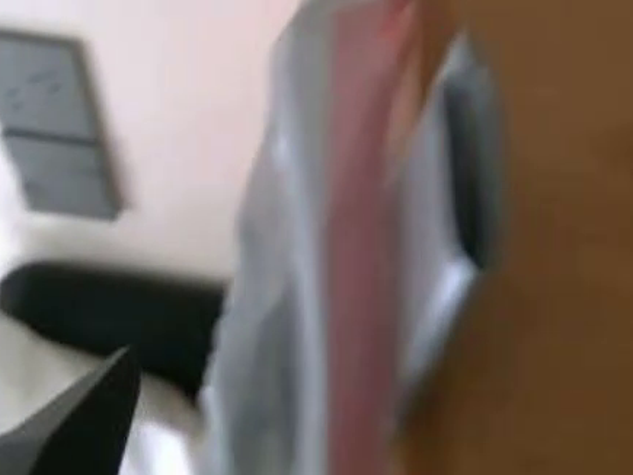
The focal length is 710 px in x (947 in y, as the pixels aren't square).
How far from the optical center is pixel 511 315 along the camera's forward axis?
0.717 feet

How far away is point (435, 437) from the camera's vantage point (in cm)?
20.1

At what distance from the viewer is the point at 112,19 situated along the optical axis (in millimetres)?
523

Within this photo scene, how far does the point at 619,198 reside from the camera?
0.784 feet

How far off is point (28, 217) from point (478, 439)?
60.2 centimetres

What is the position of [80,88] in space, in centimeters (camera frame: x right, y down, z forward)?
(-18.6, -8.9, 57.4)

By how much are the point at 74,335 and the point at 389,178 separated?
583mm

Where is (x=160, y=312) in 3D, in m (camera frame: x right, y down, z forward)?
(-0.156, 0.058, 0.732)

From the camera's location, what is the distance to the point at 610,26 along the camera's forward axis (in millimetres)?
272

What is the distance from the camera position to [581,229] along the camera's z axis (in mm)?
233

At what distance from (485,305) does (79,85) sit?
439 mm

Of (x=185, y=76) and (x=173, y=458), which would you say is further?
(x=173, y=458)

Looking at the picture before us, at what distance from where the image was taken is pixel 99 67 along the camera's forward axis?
21.95 inches

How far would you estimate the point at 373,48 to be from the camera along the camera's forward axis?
0.247 m

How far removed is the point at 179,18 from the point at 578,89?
329mm

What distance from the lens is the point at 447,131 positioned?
0.189m

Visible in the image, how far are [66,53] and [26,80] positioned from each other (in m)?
0.048

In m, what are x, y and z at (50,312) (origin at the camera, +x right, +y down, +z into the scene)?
(-0.270, 0.058, 0.743)

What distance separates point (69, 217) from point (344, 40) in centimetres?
51.6
